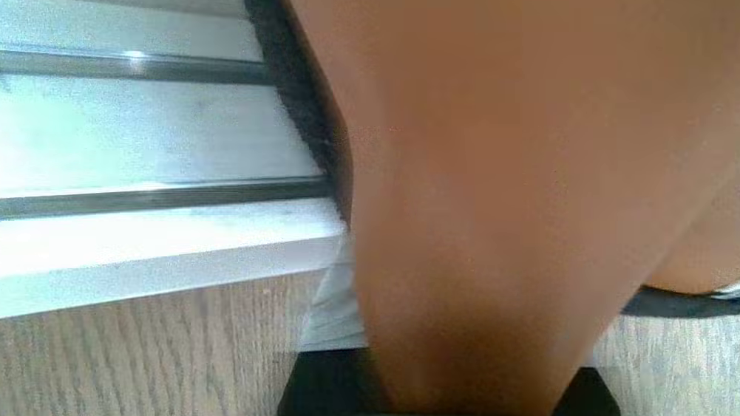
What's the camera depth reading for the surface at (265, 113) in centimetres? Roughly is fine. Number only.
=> 18
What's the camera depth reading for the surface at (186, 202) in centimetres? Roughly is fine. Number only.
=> 17
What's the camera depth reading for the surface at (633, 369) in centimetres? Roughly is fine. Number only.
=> 42
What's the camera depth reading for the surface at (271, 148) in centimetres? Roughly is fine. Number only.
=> 19
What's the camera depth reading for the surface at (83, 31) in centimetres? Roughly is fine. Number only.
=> 15
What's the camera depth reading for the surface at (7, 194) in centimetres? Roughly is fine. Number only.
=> 15
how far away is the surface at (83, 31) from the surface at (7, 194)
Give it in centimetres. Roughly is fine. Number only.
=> 6
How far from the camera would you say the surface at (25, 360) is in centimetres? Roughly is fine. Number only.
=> 21
